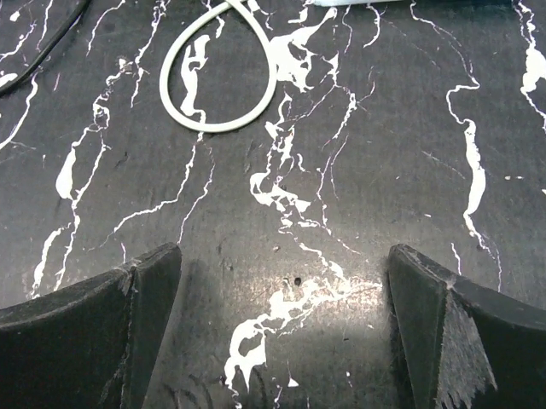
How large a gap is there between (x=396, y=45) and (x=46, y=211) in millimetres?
197

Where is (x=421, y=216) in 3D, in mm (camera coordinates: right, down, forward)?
(66, 6, 160)

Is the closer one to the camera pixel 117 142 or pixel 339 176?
pixel 339 176

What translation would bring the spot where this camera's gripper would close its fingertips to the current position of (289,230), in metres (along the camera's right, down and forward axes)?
(0.004, -0.007, 0.018)

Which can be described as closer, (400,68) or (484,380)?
(484,380)

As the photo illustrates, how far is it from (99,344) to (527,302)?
154mm

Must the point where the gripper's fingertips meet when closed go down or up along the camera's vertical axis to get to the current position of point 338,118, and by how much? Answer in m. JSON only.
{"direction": "up", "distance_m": 0.062}

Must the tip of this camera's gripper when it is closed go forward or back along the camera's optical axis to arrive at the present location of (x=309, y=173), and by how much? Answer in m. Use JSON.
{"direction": "forward", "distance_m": 0.026}

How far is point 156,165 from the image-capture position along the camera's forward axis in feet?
0.62

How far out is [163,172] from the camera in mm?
186

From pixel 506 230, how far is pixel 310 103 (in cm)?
10.9

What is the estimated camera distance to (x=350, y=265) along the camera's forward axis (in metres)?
0.16

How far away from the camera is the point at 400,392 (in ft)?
0.45

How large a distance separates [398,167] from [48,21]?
22.4 cm

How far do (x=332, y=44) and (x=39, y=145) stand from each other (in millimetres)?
164

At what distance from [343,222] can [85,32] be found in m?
0.19

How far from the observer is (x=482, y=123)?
17.1cm

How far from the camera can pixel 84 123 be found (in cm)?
20.3

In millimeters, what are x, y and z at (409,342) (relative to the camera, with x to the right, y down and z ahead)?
(45, 46, 119)

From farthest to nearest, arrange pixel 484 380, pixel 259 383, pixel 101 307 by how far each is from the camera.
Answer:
1. pixel 259 383
2. pixel 101 307
3. pixel 484 380

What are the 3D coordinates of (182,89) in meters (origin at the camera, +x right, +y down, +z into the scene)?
(-0.048, -0.062, 0.202)

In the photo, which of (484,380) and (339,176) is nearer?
(484,380)

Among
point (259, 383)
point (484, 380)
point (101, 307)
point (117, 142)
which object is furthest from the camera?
point (117, 142)

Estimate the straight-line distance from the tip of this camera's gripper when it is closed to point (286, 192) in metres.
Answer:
0.04

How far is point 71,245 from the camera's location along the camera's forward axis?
0.590ft

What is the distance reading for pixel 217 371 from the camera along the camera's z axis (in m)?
0.15

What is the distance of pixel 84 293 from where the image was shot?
0.10 meters
